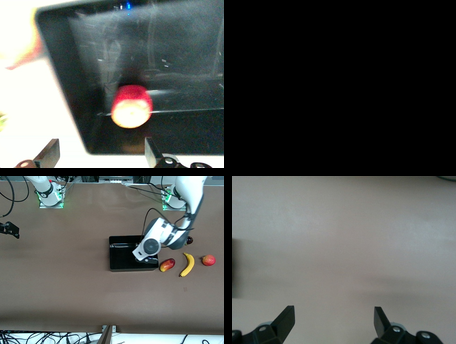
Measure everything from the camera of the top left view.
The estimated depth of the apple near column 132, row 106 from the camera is 0.24 metres.
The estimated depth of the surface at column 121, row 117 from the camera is 0.25 metres.
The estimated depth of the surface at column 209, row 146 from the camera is 0.26 metres.
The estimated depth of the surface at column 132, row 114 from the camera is 0.24 metres.
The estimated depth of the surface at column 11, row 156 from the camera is 0.48 metres.
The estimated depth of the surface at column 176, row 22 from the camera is 0.22 metres.
